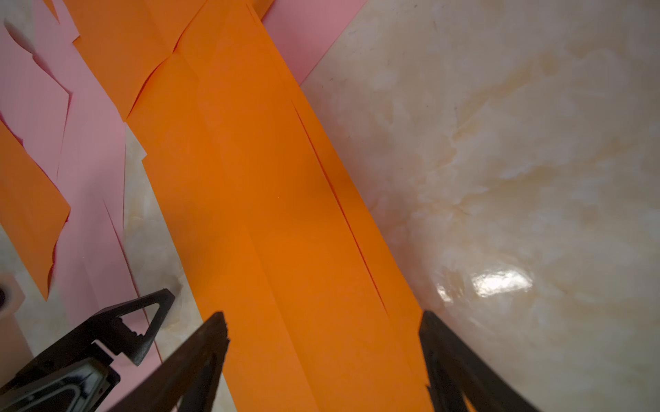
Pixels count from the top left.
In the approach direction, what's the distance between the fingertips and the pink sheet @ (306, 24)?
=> ~0.142 m
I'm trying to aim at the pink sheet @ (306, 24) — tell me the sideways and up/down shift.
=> 0.014 m to the left and 0.118 m up
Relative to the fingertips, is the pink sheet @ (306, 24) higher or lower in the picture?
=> higher
